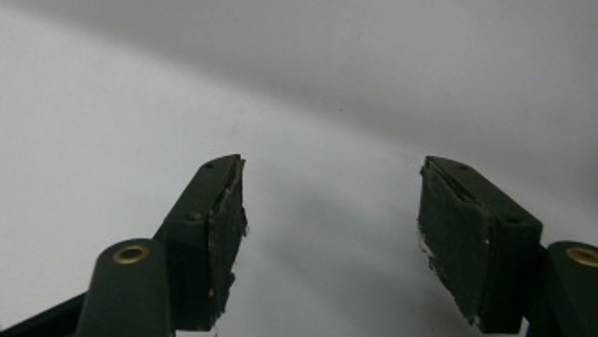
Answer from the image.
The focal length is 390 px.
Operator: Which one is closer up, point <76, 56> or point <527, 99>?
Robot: point <527, 99>
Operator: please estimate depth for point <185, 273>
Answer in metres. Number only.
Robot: 0.070
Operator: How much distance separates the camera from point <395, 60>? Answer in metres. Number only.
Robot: 0.140
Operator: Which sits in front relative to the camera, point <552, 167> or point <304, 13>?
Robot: point <552, 167>
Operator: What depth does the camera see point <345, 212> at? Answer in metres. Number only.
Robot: 0.122
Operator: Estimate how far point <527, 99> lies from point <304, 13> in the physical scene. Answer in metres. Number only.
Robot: 0.087
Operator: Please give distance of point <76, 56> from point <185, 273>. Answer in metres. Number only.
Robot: 0.136
